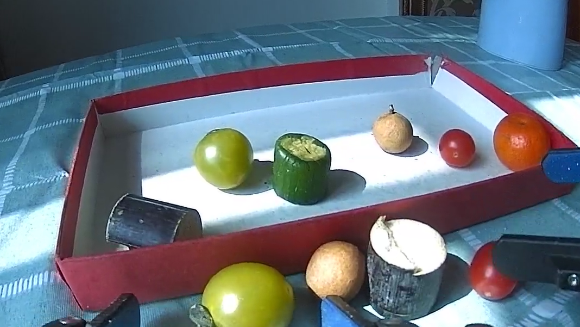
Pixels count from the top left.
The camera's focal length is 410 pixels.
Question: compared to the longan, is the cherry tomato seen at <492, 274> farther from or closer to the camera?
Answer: closer

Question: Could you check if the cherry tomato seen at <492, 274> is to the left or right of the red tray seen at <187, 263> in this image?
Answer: right

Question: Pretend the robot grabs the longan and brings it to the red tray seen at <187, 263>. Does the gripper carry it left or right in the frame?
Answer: left

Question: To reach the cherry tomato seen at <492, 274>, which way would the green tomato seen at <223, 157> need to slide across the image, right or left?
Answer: right

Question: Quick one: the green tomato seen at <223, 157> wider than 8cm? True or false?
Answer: False.

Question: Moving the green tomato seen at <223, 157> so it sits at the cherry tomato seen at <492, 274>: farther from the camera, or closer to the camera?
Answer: closer

